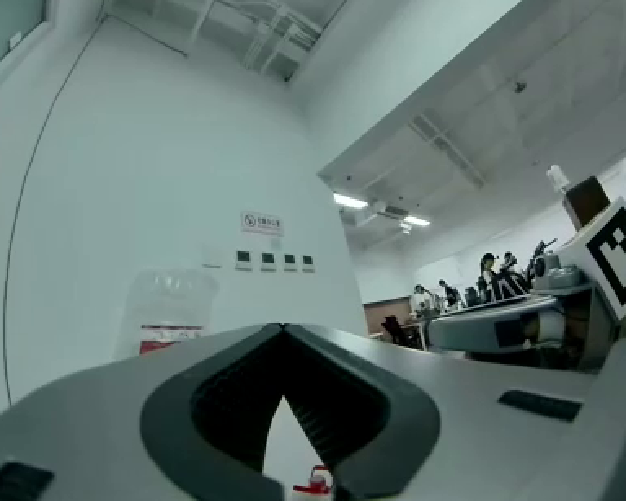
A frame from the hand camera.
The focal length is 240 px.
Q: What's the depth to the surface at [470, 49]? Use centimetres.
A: Maybe 94.7 centimetres.
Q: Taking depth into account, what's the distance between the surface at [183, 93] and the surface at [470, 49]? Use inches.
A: Roughly 68.4 inches in a straight line.
